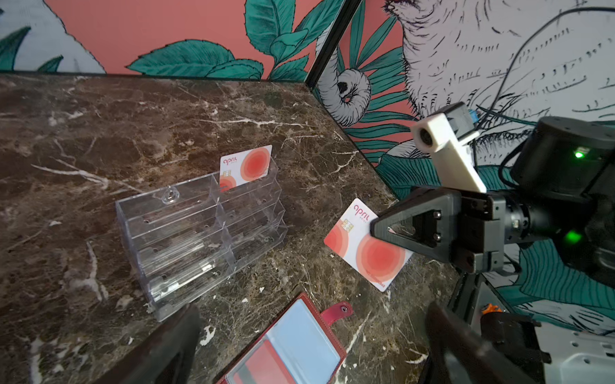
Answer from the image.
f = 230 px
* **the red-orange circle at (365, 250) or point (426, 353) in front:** red-orange circle at (365, 250)
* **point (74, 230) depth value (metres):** 0.281
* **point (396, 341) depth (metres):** 0.409
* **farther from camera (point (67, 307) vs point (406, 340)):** point (406, 340)
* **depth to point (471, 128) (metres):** 0.224
